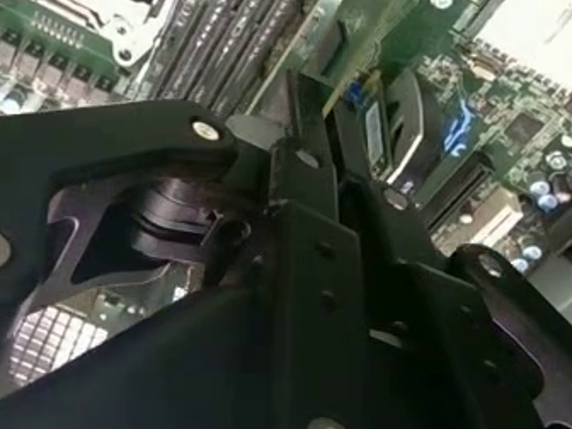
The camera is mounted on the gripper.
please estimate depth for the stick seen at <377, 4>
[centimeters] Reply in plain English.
It's about 24.5 cm away.
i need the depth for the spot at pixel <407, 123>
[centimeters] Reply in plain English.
That's 21.5 cm.
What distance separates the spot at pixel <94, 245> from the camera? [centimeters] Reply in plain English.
I'd say 10.7 cm.
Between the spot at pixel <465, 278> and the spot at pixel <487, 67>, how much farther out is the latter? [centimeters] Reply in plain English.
The spot at pixel <487, 67> is 13.3 cm farther back.
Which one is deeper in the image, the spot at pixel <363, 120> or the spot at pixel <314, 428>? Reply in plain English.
Probably the spot at pixel <363, 120>.
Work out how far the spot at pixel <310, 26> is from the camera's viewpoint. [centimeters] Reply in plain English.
Depth: 25.0 cm.
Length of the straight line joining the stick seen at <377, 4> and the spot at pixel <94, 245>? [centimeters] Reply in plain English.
Straight line: 17.4 cm.
